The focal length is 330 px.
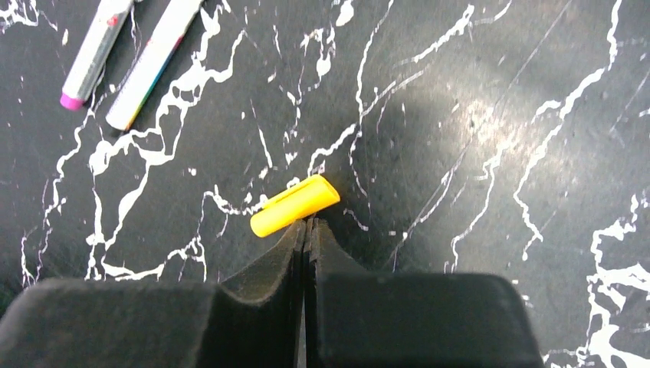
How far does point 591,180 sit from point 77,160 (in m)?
0.24

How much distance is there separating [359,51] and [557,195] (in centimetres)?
9.5

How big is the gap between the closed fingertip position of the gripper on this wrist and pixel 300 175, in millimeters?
23

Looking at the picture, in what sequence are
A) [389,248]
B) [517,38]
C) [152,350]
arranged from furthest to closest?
1. [389,248]
2. [517,38]
3. [152,350]

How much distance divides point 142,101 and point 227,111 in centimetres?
4.4

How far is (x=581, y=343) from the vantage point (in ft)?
0.43

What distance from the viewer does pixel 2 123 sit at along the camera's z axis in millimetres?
191

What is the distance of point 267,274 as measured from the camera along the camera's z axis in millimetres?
83

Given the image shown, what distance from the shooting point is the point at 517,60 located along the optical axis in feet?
0.40

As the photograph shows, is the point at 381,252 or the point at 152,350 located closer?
the point at 152,350

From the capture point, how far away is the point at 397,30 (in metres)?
0.13

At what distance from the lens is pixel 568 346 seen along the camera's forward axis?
134mm

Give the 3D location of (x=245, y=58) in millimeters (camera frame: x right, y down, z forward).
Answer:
(-35, -57, 147)

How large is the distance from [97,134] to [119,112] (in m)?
0.03

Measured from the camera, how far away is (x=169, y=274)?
0.588ft

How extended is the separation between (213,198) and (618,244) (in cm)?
17.1

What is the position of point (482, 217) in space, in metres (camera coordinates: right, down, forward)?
(0.064, 0.012, 0.134)

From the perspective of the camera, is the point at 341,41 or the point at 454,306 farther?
the point at 341,41

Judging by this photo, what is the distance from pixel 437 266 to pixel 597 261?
5.9 cm

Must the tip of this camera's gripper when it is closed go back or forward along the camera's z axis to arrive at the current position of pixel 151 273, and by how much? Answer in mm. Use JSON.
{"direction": "forward", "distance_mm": 33}

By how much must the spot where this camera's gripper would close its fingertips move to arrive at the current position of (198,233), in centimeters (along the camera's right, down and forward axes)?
(-5.6, 0.6, 2.1)

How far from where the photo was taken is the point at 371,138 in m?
0.14

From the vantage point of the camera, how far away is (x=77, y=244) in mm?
193

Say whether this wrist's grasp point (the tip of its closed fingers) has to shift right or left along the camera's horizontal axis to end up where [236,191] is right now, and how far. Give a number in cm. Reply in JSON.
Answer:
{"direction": "left", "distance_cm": 3.5}

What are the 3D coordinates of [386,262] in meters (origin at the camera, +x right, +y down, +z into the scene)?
(0.027, 0.033, 0.147)

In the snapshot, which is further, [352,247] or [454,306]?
[352,247]

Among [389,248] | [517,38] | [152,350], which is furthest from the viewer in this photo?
[389,248]
